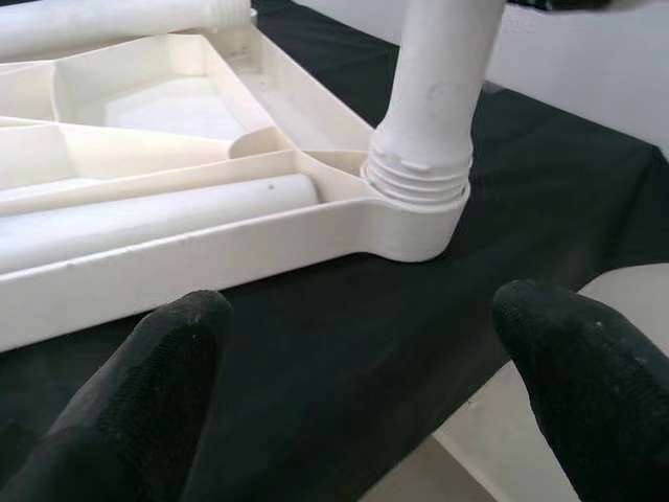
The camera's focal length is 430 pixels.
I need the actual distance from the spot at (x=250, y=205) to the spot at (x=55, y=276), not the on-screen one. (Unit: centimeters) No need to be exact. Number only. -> 8
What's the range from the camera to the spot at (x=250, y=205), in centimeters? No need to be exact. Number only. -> 19
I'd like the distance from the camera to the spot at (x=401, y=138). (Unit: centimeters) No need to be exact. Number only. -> 18
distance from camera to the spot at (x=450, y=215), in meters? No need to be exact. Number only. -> 0.20
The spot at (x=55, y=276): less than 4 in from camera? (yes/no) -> no
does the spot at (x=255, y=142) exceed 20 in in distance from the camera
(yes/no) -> no
